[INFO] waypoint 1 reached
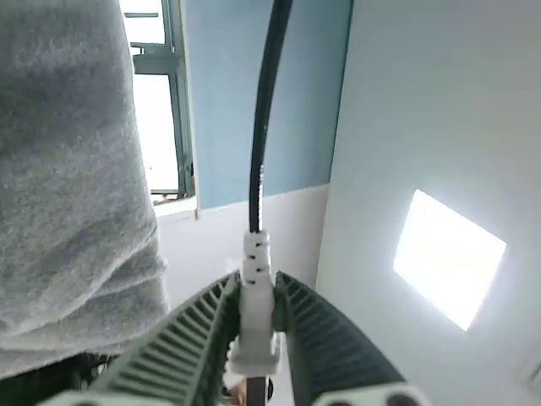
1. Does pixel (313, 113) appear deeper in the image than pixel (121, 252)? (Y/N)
Y
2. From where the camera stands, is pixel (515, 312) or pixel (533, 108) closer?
Pixel (533, 108)
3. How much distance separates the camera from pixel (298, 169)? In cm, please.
Around 264 cm
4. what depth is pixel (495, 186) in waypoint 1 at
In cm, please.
Around 165 cm
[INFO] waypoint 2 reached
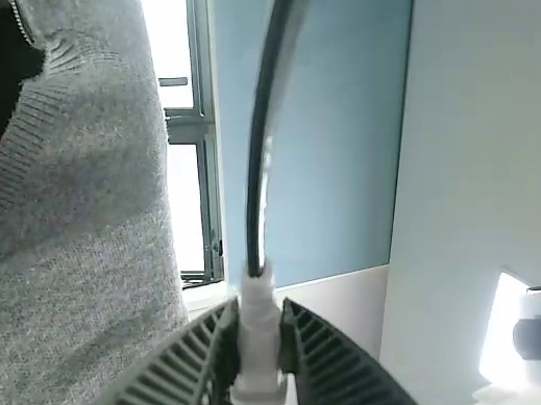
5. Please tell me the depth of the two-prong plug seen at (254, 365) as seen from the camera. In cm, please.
Around 12 cm
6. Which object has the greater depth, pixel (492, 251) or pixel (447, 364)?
Pixel (447, 364)
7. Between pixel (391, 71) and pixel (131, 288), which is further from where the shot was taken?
Pixel (391, 71)
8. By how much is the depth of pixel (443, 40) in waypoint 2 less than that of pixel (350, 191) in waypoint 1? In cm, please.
49 cm
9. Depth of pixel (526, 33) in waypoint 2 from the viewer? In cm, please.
Around 174 cm
